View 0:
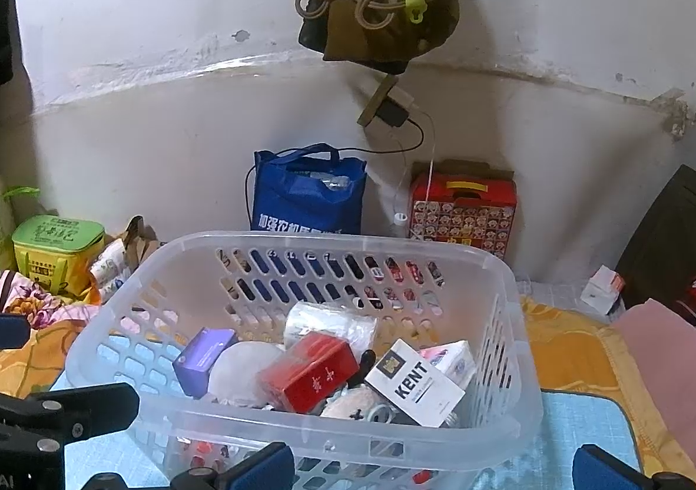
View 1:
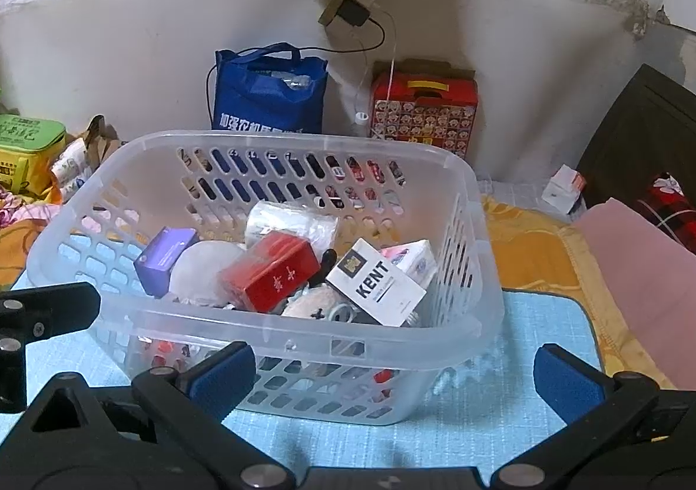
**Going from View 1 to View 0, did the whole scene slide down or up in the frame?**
down

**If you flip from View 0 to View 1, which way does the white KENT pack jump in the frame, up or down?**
up

